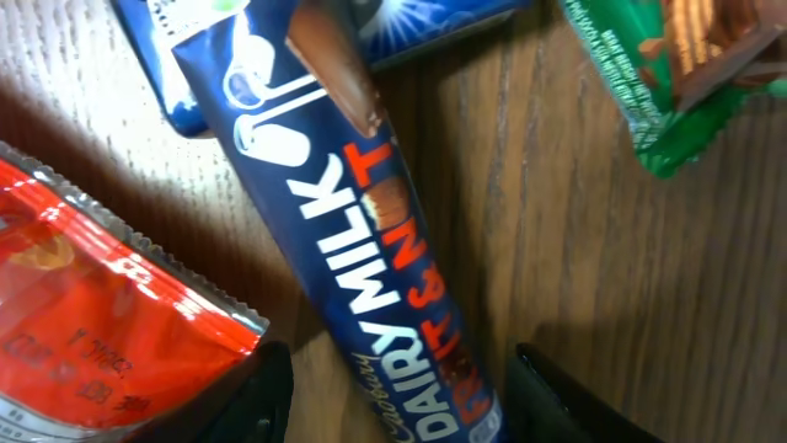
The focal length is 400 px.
**Tell me how the hand must move, in its own frame, to be at the blue Dairy Milk chocolate bar at (369, 246).
A) left by 0.4 cm, down by 3.5 cm, back by 0.5 cm B) left by 0.4 cm, up by 3.5 cm, back by 0.5 cm**
B)

**Camera view: the green packet at (670, 74) left or right of the gripper?
A) right B) left**
A)

**What move in the gripper's own frame would carry the fingertips to the red packet at (98, 308)?
A) right by 6.2 cm, up by 1.9 cm, back by 0.4 cm B) left by 6.2 cm, up by 1.9 cm, back by 0.4 cm**
B)

**Given the gripper's current pointing direction, how far ahead of the fingertips is the green packet at (670, 74), in centimeters?**
1.2 cm

